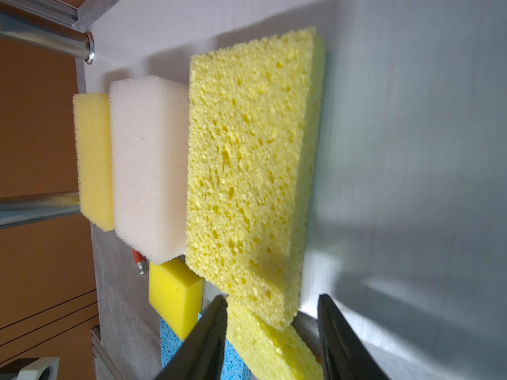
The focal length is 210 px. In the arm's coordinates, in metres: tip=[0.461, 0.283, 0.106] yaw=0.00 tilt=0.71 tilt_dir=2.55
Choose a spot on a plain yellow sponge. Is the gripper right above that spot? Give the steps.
Plain yellow sponge: at (93, 157)
Spot straight below the gripper: (278, 297)
Gap right in the picture ≈ -0.186 m
Gap up in the picture ≈ 0.063 m
Picture right, in the arm's axes = (cos(yaw), sin(yaw)) = (cos(0.00), sin(0.00)) = (1.000, 0.000)
Picture up, in the arm's axes = (-sin(yaw), cos(yaw)) = (0.000, 1.000)
Move = gap right × picture right + gap up × picture up = -0.186 × (1.000, 0.000) + 0.063 × (0.000, 1.000) = (-0.186, 0.063) m
New position = tip + move = (0.461, 0.283) + (-0.186, 0.063) = (0.275, 0.346) m
Length of the move = √((-0.186)² + 0.063²) = 0.196 m
Lined up (within 0.02 m)? 0.196 ≥ 0.02, so no
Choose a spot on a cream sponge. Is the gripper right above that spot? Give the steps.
Cream sponge: at (149, 165)
Spot straight below the gripper: (278, 297)
Gap right in the picture ≈ -0.086 m
Gap up in the picture ≈ 0.057 m
Picture right, in the arm's axes = (cos(yaw), sin(yaw)) = (cos(0.00), sin(0.00)) = (1.000, 0.000)
Picture up, in the arm's axes = (-sin(yaw), cos(yaw)) = (0.000, 1.000)
Move = gap right × picture right + gap up × picture up = -0.086 × (1.000, 0.000) + 0.057 × (0.000, 1.000) = (-0.086, 0.057) m
New position = tip + move = (0.461, 0.283) + (-0.086, 0.057) = (0.375, 0.340) m
Length of the move = √((-0.086)² + 0.057²) = 0.103 m
Lined up (within 0.02 m)? 0.103 ≥ 0.02, so no
